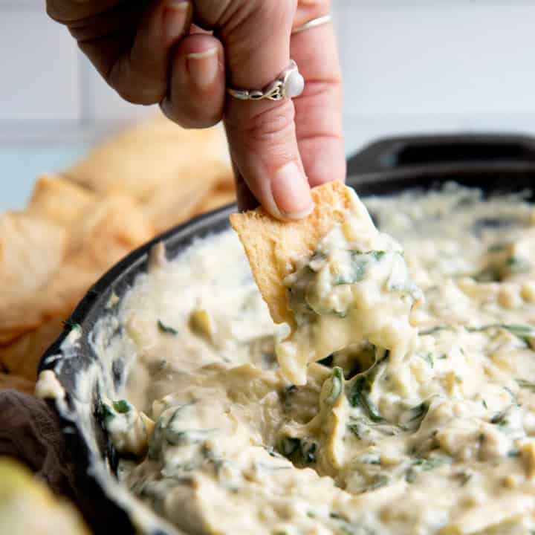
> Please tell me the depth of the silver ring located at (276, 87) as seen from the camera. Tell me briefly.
It's roughly 36.8 centimetres from the lens.
